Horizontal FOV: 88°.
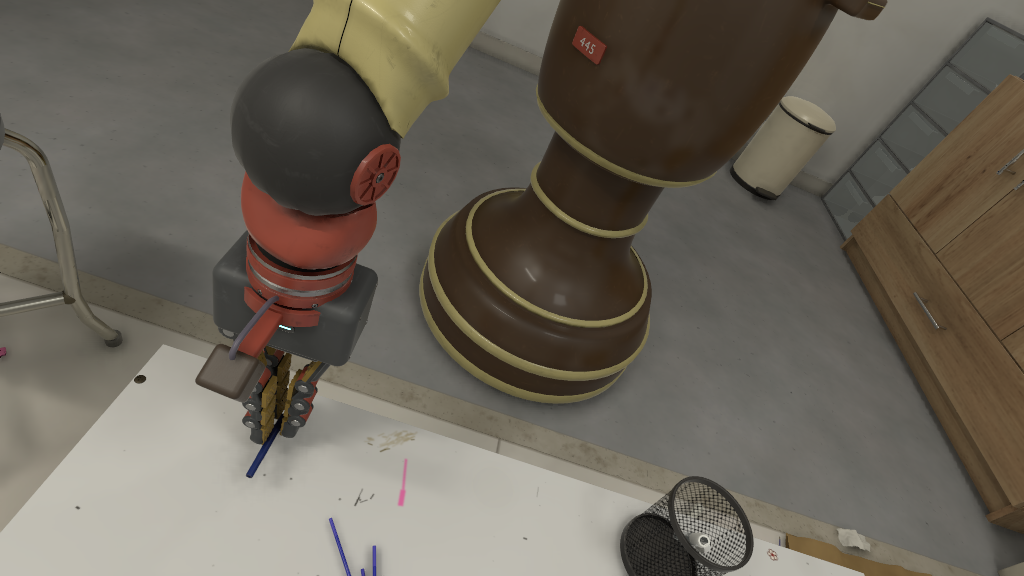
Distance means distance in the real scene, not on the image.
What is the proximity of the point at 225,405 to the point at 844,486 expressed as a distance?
4.511ft

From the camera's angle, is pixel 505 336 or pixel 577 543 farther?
pixel 505 336

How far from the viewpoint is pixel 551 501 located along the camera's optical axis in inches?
21.19

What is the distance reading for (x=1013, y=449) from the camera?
1.356 meters

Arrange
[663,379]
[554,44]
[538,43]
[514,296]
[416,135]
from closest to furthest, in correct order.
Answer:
[554,44], [514,296], [663,379], [416,135], [538,43]

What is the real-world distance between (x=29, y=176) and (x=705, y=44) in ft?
4.248

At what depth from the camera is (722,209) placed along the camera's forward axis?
2114mm

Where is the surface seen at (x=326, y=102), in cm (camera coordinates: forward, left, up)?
(23.9, 8.4, 8.4)

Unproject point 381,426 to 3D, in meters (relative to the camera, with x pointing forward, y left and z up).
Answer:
(0.530, 0.131, -0.139)

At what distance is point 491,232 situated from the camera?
109.8cm

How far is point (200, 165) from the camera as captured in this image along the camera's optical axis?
1.268 metres

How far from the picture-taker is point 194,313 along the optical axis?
99.3 centimetres

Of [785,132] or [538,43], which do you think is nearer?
[785,132]

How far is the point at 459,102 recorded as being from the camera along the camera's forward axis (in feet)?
6.436

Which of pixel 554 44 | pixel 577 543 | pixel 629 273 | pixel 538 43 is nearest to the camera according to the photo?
pixel 577 543

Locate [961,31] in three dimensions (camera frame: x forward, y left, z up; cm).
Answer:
(207.6, -176.1, 100.5)

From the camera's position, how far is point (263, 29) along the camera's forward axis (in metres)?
1.829

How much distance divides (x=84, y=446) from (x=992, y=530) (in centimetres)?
188.8

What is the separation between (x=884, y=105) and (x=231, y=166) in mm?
2553

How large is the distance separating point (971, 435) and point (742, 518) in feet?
4.766

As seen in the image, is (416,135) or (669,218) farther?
(669,218)

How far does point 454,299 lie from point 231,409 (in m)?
0.601

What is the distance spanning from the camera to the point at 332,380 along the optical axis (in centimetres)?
99.6
